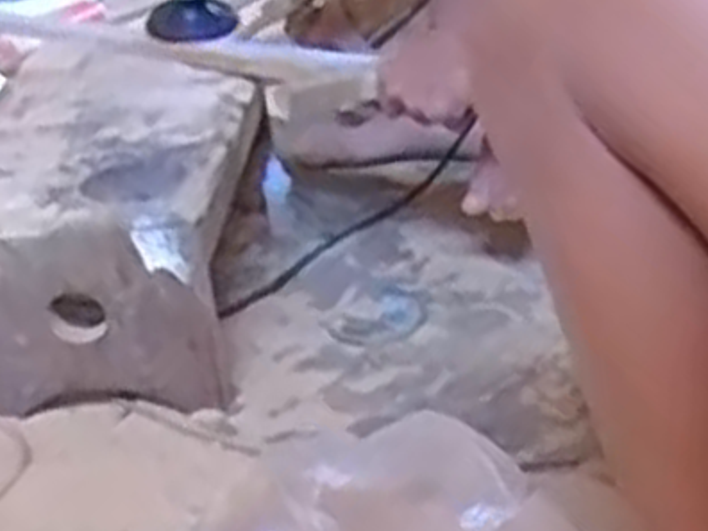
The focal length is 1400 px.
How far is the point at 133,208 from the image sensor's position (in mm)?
1133

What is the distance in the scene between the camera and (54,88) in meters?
1.391

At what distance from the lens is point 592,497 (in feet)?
3.459

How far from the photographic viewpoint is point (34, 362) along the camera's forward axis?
121.2cm

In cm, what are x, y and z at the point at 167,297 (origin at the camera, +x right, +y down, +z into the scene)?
(-15.2, 2.7, 115.0)

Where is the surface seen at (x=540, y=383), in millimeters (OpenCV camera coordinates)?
(161, 102, 1196)

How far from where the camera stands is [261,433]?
1181 millimetres

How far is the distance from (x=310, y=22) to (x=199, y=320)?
79.5 centimetres

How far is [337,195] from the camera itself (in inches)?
64.38

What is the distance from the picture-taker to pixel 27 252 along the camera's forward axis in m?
1.144

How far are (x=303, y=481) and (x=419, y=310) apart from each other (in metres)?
0.448

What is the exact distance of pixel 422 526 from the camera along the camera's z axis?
0.899 m

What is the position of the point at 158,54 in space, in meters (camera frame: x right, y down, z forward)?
(-0.198, -0.214, 1.439)

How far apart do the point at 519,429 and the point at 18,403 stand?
438mm

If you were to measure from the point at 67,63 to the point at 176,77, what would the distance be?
13.2 centimetres

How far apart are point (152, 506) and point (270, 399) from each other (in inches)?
6.57

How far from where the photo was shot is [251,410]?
1211 mm
